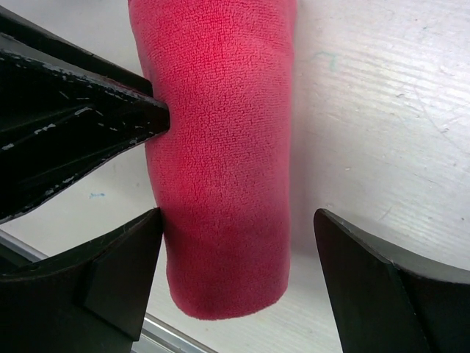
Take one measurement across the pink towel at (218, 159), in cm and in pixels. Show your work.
True size: about 7.1 cm
Endpoints: (147, 159), (288, 159)
Apparent size = 288 - 147 = 141 px
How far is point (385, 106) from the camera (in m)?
0.16
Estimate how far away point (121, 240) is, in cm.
10.0
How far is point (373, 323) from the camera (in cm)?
8.6
